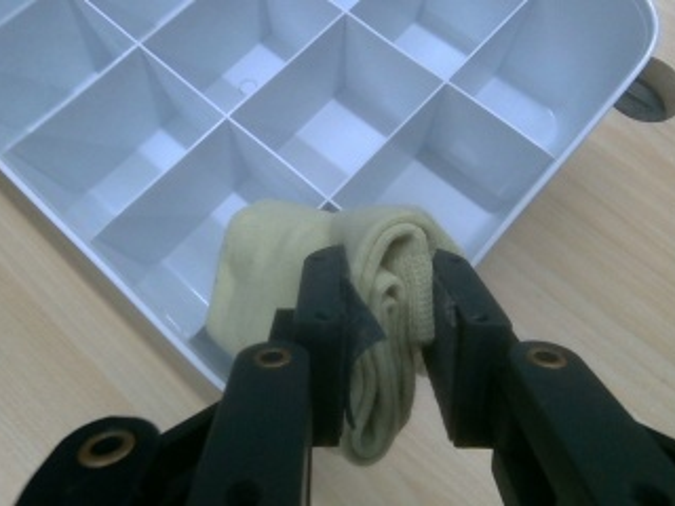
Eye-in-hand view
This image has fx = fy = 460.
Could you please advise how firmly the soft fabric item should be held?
Gently but securely
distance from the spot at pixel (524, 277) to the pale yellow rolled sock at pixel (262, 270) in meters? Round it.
0.16 meters
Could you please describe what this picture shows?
A dark two-fingered gripper holds a rolled, pale yellow-green fabric item over the edge of a light-coloured compartment tray on a wooden surface.
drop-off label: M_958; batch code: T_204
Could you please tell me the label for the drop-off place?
M_958
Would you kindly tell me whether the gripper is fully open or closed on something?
The gripper is closed on a folded piece of fabric.
